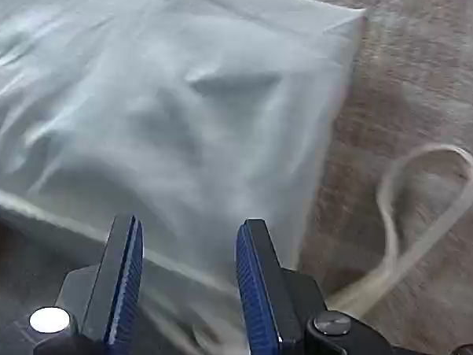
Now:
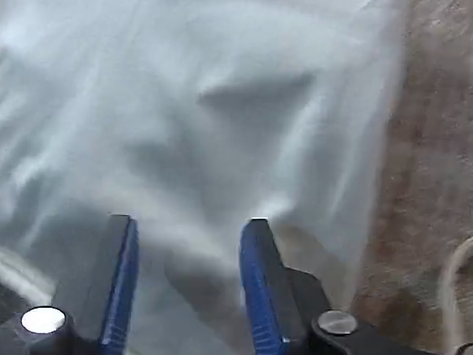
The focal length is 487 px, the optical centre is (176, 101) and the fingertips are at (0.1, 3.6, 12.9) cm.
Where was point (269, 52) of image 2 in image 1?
[248, 55]
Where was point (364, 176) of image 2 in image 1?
[308, 161]
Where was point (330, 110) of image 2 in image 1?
[292, 103]
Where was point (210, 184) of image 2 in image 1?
[192, 147]
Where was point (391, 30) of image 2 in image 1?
[344, 52]
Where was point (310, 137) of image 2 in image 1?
[276, 121]
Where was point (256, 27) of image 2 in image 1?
[239, 36]
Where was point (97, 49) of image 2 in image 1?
[106, 41]
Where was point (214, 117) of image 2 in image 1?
[201, 99]
